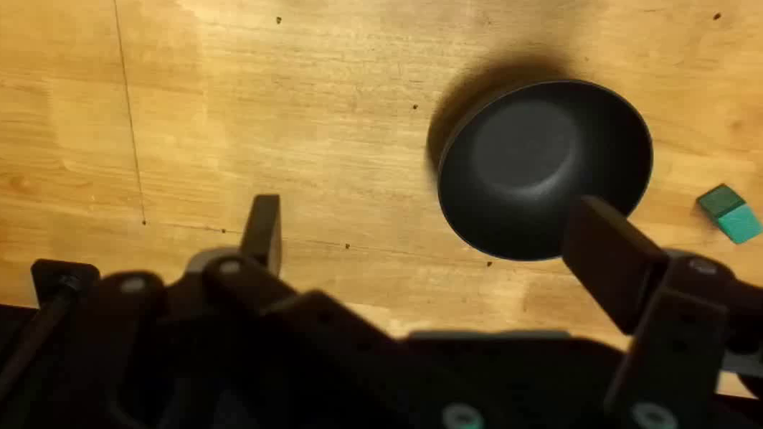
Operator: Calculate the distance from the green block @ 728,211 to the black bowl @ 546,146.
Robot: 17.2 centimeters
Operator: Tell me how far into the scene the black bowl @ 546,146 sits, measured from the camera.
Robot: 47.5 centimeters
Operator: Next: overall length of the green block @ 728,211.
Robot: 5.7 centimeters
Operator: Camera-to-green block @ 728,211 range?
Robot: 47.3 centimeters
